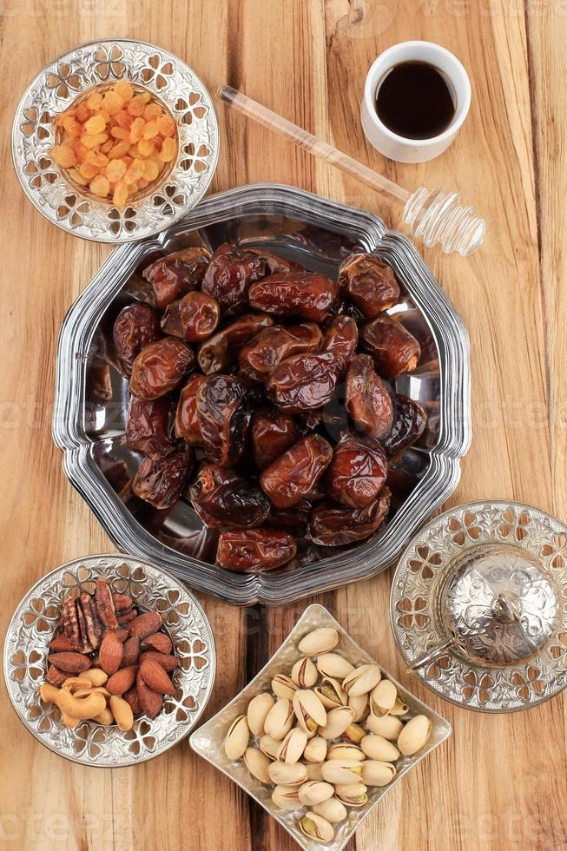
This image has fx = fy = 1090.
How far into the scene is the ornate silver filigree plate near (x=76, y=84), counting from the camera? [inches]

23.6 inches

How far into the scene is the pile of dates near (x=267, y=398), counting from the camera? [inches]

21.7 inches

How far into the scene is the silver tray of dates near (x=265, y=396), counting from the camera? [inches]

22.0 inches

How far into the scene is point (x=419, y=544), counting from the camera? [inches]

22.5 inches

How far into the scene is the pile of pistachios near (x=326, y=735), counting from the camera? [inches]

22.0 inches

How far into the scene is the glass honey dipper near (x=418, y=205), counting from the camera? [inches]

22.9 inches

